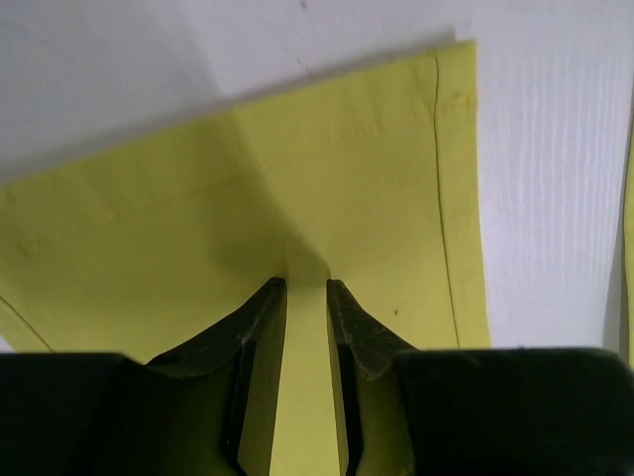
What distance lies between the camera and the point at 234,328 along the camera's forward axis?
9.4cm

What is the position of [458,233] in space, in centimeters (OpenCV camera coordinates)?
(5.6, -0.4, 15.7)

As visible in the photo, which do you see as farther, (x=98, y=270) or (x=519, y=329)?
(x=519, y=329)

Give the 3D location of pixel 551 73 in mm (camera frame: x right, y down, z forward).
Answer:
(83, -61, 137)

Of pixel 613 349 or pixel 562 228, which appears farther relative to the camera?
pixel 613 349

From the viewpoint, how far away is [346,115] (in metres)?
0.128

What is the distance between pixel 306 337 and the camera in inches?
6.46

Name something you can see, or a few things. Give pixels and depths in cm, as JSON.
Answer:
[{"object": "trousers", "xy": [347, 169], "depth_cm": 13.5}]

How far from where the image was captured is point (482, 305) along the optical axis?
0.178 metres

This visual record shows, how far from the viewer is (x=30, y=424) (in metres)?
0.030

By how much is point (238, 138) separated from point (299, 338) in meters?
0.085

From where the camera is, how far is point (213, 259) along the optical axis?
14.2 centimetres

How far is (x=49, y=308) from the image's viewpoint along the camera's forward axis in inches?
5.52

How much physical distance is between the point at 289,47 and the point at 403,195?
64 mm

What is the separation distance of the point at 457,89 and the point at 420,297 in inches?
3.31

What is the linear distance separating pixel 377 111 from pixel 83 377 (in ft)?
0.385

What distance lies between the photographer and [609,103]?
14.6cm

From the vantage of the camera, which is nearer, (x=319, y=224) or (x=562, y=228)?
(x=319, y=224)
